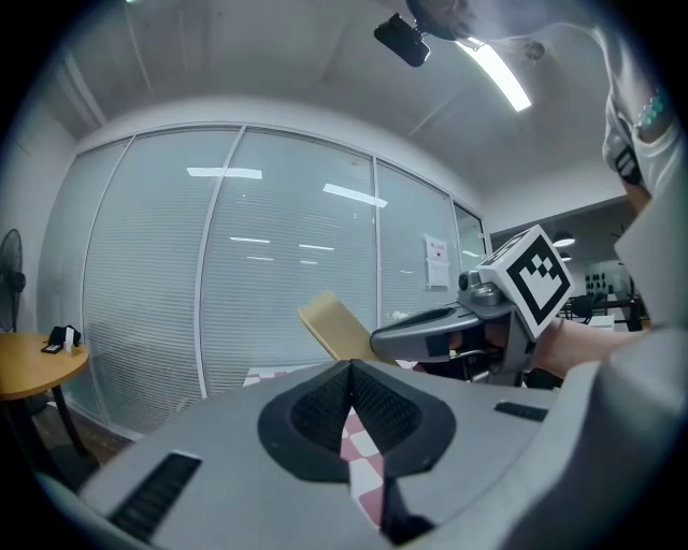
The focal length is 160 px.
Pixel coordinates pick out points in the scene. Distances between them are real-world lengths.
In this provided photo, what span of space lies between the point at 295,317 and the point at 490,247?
277.8cm

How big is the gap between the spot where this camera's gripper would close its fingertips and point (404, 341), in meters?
0.05

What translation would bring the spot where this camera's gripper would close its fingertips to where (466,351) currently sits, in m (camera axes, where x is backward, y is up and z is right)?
(-0.006, -0.013, 0.097)

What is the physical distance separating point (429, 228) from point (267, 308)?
1471mm

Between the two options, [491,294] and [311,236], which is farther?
[311,236]

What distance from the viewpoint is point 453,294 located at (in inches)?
56.39

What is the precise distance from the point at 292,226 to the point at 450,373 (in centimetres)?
97.7

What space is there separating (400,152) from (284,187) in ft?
4.21

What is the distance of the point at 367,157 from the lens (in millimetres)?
1208

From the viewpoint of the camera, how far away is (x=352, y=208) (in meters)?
1.08

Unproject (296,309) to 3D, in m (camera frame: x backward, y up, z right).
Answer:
(-0.873, -0.188, -0.283)

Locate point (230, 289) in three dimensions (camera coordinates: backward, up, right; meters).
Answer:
(-0.750, -0.070, -0.615)

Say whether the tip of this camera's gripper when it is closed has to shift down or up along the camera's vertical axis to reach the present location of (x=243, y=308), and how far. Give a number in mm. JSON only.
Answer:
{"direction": "down", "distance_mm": 120}

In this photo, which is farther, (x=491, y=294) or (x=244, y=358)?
(x=244, y=358)

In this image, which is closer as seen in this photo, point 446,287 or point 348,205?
point 348,205

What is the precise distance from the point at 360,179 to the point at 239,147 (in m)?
0.92

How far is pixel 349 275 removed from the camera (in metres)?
1.02

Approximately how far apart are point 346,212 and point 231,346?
1076 millimetres

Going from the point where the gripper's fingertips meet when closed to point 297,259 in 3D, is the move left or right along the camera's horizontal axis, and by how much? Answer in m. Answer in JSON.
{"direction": "left", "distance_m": 0.294}

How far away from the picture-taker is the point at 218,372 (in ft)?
2.18

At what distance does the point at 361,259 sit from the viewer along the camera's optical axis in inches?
41.99

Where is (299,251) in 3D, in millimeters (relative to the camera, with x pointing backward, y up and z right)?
(-916, 143, -276)

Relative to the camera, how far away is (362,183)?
115.0 cm

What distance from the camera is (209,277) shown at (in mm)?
708

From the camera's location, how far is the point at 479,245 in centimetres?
187.8

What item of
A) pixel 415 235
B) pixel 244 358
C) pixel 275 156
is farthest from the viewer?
pixel 415 235

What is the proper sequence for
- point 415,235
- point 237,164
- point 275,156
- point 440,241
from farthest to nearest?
point 440,241, point 415,235, point 275,156, point 237,164
